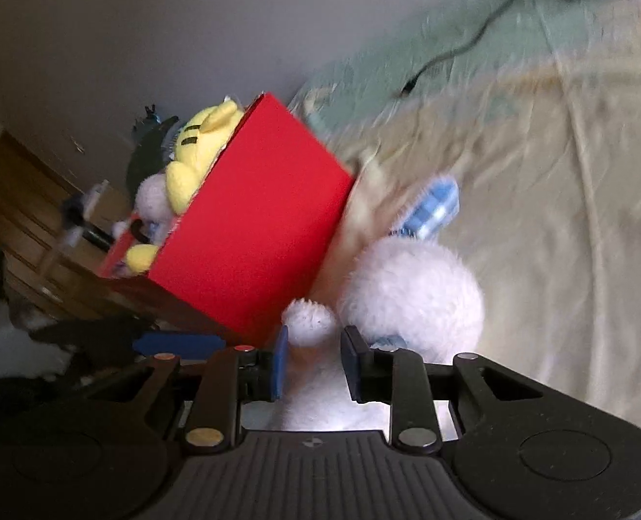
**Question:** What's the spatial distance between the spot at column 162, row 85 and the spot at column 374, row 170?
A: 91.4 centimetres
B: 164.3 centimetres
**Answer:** A

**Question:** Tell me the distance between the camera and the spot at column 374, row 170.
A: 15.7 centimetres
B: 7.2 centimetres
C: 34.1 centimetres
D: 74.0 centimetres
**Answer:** C

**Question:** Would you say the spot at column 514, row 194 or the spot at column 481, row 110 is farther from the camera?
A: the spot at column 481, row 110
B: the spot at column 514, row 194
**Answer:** A

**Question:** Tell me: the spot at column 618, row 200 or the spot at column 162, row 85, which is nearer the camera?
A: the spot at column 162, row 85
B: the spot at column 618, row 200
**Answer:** B

